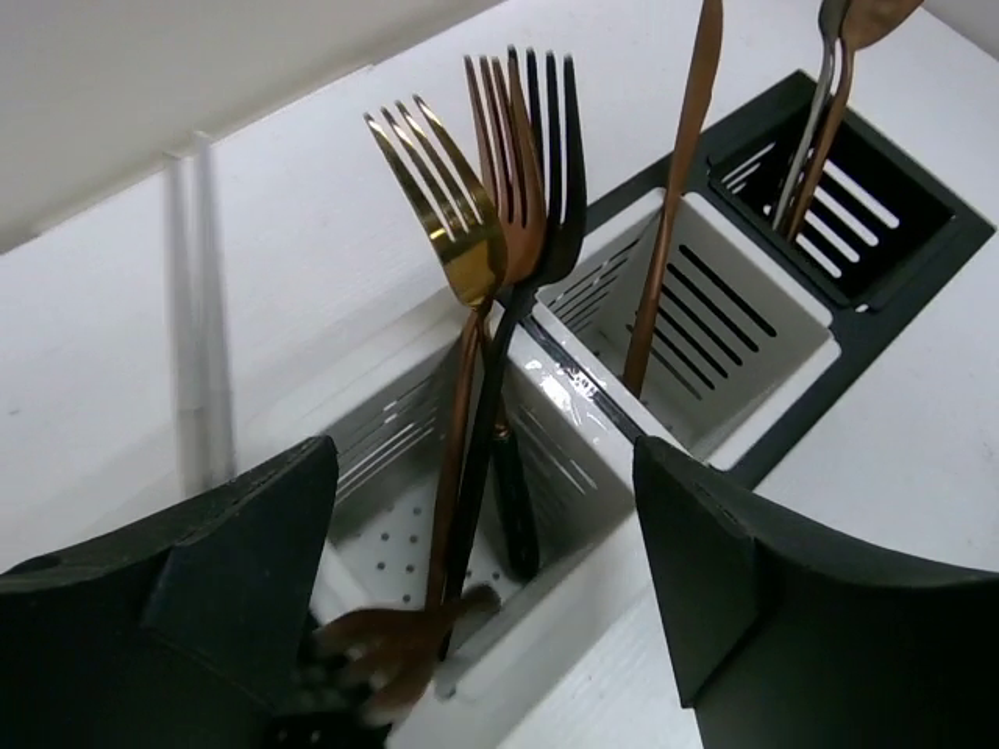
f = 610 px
Which side edge of the image does the copper spoon at <862, 31> manage to be nearer to than the dark fork at <567, 206>, right or left?
Answer: right
For a person standing where the camera is and facing the same way, which hand, right or left, is farther from the copper spoon at <862, 31>?
Answer: left
Seen from the camera, would moving leftward make the gripper's sideways miss of the long handle at <706, 58> worse?
Answer: yes
If a conveyor moved the long handle at <706, 58> sideways until it reached the gripper, would it carry the long handle at <706, 58> left or right in the camera image?
Answer: left
